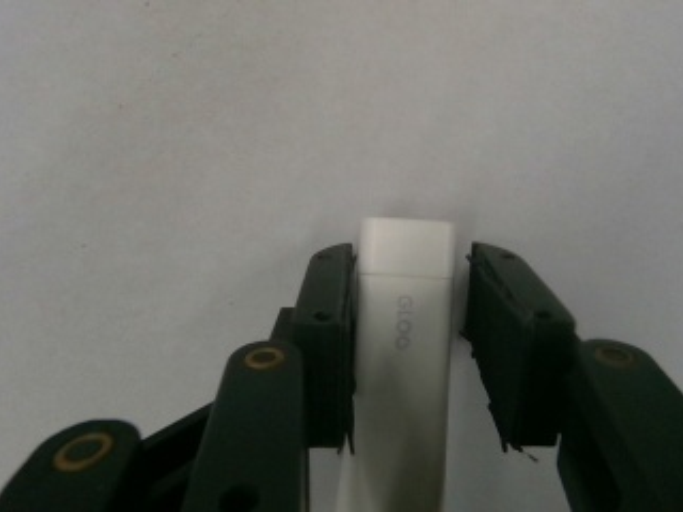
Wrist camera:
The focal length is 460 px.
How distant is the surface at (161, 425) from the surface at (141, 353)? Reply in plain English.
Roughly 1.8 cm.

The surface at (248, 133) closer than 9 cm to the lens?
No

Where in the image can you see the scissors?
No scissors in view, so I can't say.

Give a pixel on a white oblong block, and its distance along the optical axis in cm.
(404, 321), 7.9 cm

